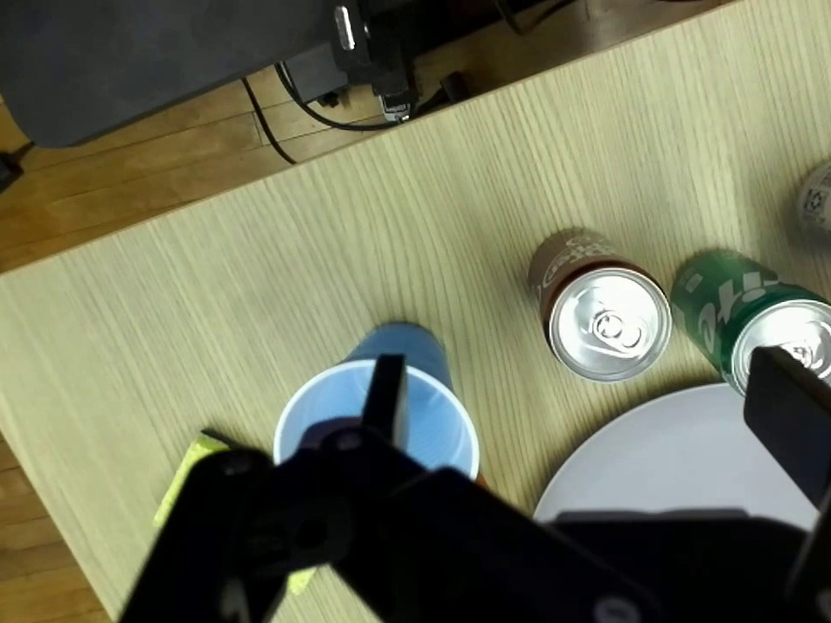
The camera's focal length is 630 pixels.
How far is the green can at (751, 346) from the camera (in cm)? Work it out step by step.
True size ≈ 5.5 cm
Edges: (730, 386), (786, 282)
Size in pixels = √((786 - 730)² + (386 - 282)²) = 118 px
Distance = focal length · true size / size in pixels = 630 · 5.5 / 118 = 29.4 cm
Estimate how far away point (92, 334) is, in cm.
40.7
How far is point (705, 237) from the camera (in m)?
0.377
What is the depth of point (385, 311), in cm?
39.5
